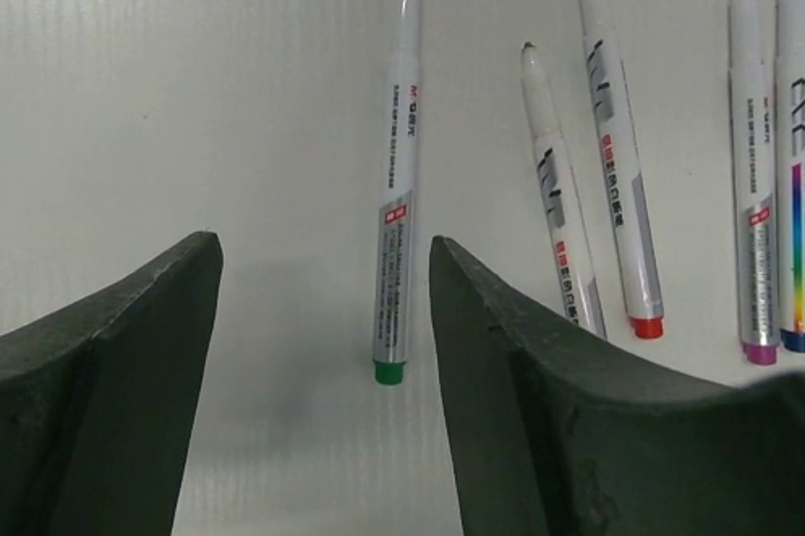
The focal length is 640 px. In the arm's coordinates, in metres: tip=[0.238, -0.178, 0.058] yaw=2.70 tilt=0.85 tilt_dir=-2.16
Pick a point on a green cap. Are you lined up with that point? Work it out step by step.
Green cap: pixel (387, 371)
Spot straight below the gripper: (330, 230)
Offset right in the picture ≈ 0.017 m
Offset up in the picture ≈ -0.043 m
Picture right, in the arm's axes = (cos(yaw), sin(yaw)) = (cos(2.70), sin(2.70)) = (-0.904, 0.427)
Picture up, in the arm's axes = (-sin(yaw), cos(yaw)) = (-0.427, -0.904)
Move = offset right * picture right + offset up * picture up = 0.017 * (-0.904, 0.427) + (-0.043) * (-0.427, -0.904) = (0.003, 0.046) m
New position = tip + move = (0.238, -0.178) + (0.003, 0.046) = (0.241, -0.132) m
Distance to move = sqrt(0.003^2 + 0.046^2) = 0.046 m
Lined up (within 0.02 m)? 0.046 >= 0.02, so no
